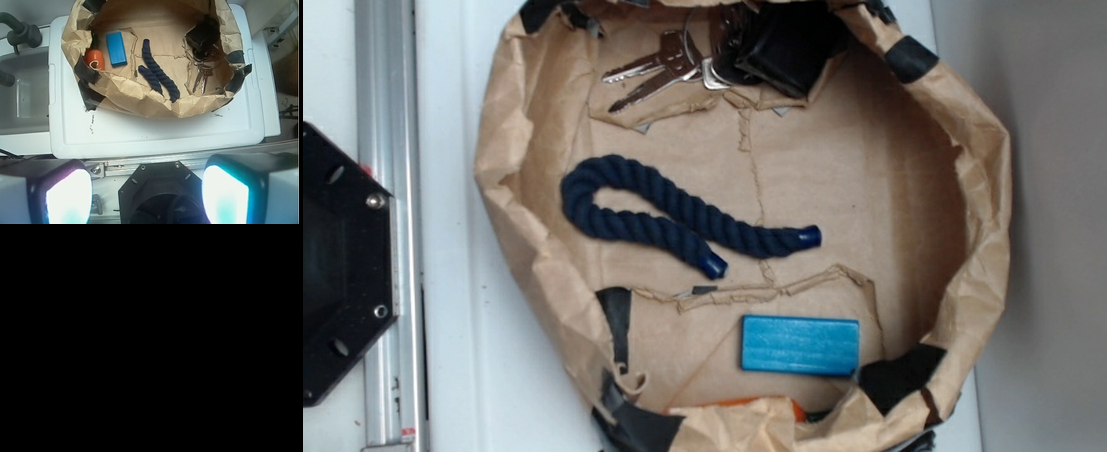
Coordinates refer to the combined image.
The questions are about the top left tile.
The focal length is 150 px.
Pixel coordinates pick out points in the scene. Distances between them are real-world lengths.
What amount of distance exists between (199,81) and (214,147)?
12.9cm

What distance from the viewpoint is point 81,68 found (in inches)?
7.37

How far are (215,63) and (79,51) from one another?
23.9 centimetres

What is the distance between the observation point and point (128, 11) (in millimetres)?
283

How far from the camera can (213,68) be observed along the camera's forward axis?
28.8cm

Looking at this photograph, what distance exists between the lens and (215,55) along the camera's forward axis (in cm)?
28.6

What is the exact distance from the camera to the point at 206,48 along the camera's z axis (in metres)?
0.28

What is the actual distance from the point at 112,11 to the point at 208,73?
0.705ft

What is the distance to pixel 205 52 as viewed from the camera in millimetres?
286

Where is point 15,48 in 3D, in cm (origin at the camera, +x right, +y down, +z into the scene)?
(-28.2, -14.8, 31.7)

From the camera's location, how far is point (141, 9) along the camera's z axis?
28.3cm

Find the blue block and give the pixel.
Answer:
(117, 48)

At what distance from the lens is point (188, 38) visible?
0.28 meters

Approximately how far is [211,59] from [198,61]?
0.03m

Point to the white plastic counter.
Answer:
[154,130]

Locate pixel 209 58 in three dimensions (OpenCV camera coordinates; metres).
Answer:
(0.130, -0.107, 0.288)
